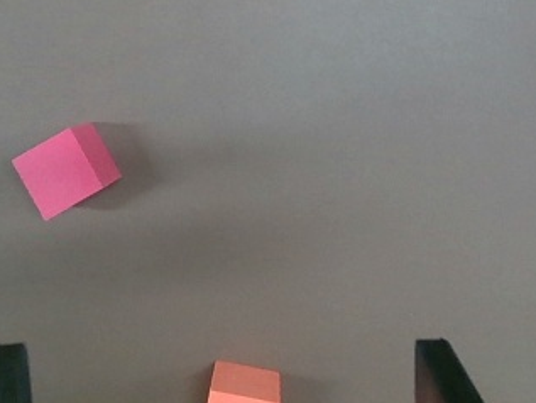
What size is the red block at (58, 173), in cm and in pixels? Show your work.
True size: about 7.6 cm
Opposite edges: (27, 191), (105, 147)
Size in the image = sqrt((105 - 27)^2 + (191 - 147)^2) = 90 px
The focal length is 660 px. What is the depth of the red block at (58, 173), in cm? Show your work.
Distance = focal length * true size / size in the image = 660 * 7.6 / 90 = 55.7 cm
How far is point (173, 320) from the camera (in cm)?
61.9
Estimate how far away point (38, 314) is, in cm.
62.3
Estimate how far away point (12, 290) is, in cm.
62.3
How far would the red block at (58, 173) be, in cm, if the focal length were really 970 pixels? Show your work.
Distance = focal length * true size / size in the image = 970 * 7.6 / 90 = 81.9 cm
